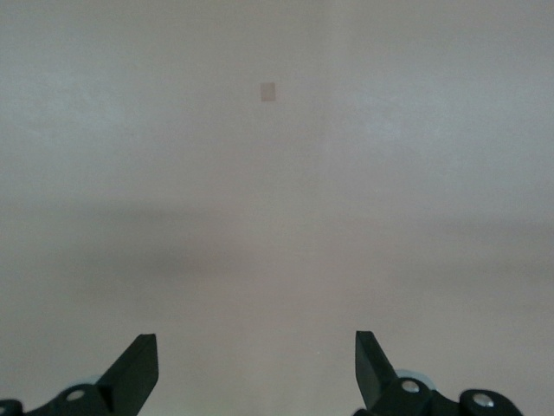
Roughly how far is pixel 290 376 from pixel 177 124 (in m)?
0.499

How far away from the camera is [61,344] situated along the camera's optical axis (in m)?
0.614

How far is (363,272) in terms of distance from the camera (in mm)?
598

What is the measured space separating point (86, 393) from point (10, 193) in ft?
2.018

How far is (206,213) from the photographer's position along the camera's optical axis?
57.7 centimetres

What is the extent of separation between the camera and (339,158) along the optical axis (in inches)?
22.16

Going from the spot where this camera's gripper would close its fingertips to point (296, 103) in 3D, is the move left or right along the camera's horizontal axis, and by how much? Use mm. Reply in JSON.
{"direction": "right", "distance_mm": 38}

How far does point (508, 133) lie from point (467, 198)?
0.124m

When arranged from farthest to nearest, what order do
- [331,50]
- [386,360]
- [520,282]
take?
[520,282] → [331,50] → [386,360]

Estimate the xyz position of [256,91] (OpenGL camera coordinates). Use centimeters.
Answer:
(-3.7, 19.5, -54.4)

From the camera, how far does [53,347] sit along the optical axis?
614 millimetres

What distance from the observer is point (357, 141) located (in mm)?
558

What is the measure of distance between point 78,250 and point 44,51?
32.9 centimetres

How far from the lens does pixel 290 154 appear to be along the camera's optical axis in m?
0.561

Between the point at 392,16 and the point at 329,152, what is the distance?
9.08 inches

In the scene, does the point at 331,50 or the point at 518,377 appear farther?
the point at 518,377

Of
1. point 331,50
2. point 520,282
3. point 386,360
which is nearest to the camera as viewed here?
point 386,360

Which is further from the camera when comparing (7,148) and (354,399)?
(354,399)

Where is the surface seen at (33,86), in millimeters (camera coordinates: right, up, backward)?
(-398, 203, -538)

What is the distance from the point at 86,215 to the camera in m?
0.575

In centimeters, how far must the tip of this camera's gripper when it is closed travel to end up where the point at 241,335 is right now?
48.5

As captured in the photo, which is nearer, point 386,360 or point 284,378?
point 386,360

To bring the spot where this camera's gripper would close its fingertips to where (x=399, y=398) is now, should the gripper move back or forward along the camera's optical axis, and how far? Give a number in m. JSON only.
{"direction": "back", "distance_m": 0.065}

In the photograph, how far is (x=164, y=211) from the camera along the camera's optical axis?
57.6 cm

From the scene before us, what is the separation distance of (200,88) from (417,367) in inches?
25.02

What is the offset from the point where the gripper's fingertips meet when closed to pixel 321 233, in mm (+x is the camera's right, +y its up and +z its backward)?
(83, 24, -421)

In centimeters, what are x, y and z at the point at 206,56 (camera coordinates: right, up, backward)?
(-11.7, 24.7, -53.3)
